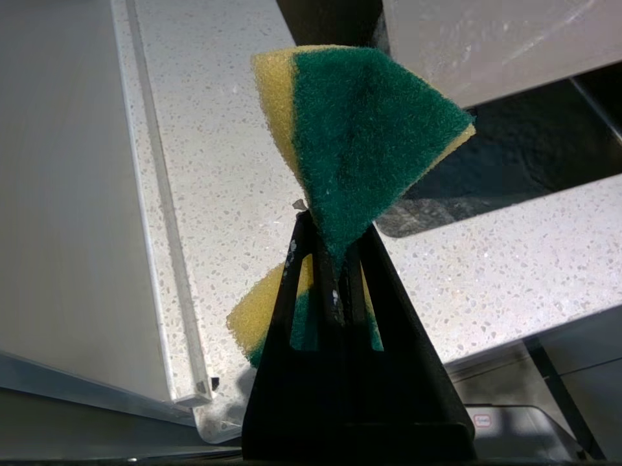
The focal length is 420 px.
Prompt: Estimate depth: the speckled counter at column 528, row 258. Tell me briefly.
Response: 330mm or so.

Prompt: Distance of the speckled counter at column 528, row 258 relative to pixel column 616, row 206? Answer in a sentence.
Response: It comes to 94mm.

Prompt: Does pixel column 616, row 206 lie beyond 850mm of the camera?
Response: no

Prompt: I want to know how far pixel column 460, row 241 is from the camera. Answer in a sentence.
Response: The camera is 337mm from pixel column 460, row 241.

